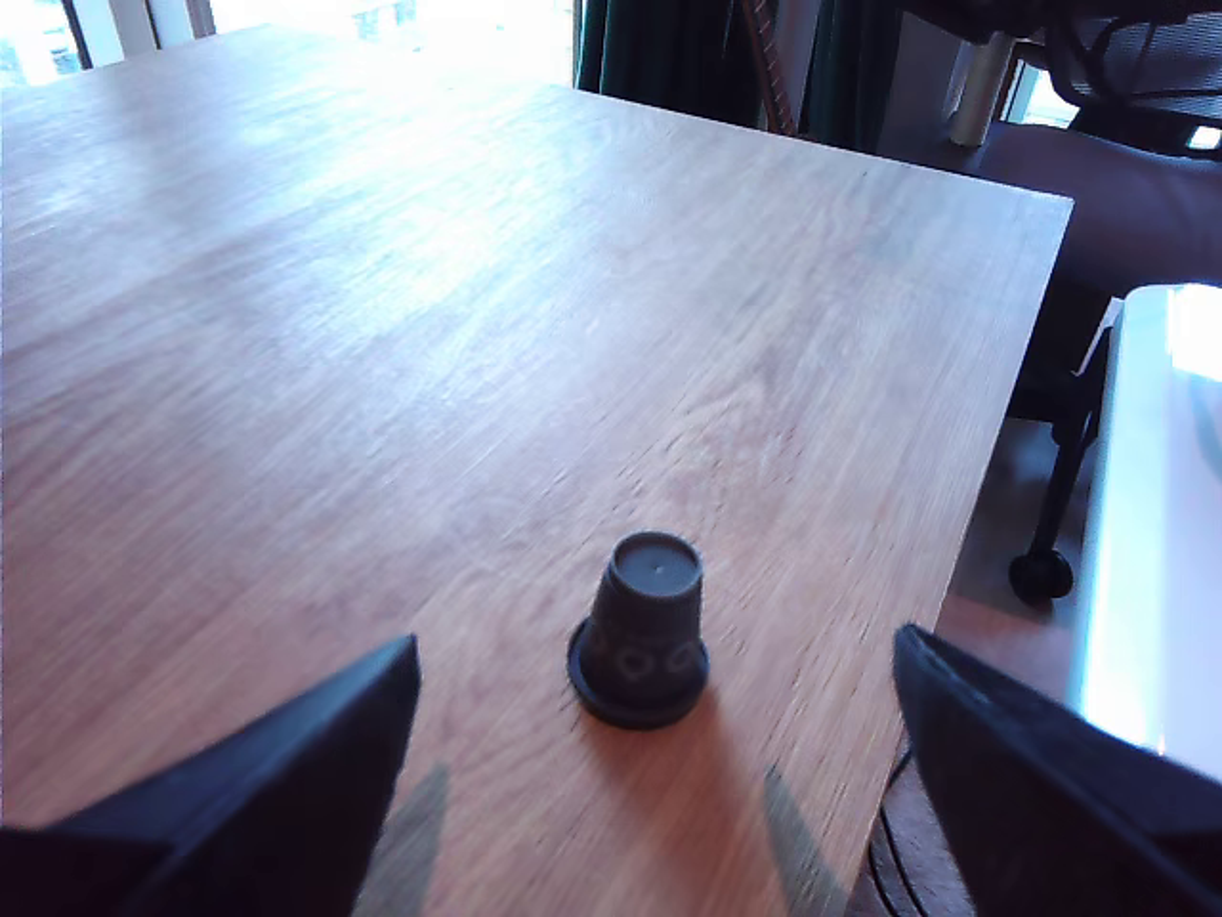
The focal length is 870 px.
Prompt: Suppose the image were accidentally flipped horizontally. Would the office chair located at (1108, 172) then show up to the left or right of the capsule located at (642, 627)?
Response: Left

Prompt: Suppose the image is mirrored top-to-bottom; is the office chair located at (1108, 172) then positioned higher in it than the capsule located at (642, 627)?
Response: No

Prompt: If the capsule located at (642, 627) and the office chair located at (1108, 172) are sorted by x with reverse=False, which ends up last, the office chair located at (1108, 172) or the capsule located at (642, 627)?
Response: The office chair

